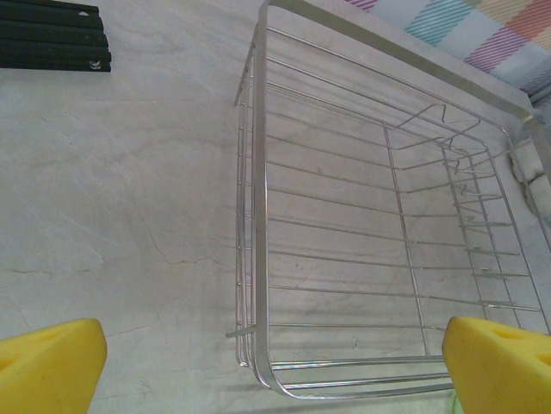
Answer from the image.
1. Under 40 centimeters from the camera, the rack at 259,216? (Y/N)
Y
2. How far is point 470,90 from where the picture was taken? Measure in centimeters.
40.3 centimeters
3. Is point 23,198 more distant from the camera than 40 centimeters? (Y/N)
N
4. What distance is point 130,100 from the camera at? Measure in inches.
12.3 inches
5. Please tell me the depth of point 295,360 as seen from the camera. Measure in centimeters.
28.8 centimeters
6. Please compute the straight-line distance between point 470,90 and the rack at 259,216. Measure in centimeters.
35.0 centimeters
